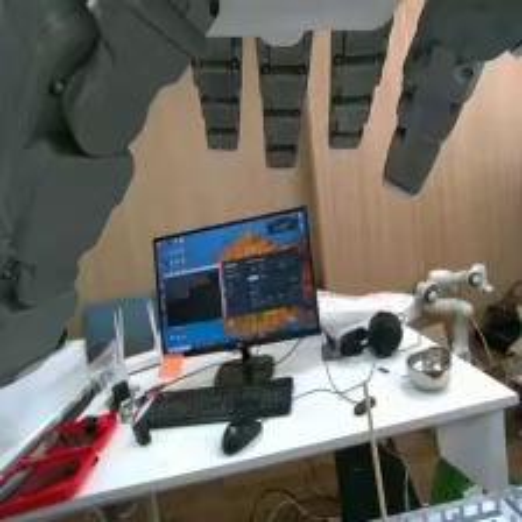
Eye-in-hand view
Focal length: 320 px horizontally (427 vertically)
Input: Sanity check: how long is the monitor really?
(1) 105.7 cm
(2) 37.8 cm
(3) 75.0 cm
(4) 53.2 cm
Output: 4
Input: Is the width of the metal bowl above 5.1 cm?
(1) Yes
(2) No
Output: 1
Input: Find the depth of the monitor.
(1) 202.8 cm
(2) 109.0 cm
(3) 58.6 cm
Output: 2
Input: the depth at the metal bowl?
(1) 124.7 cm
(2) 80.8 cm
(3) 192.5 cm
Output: 2
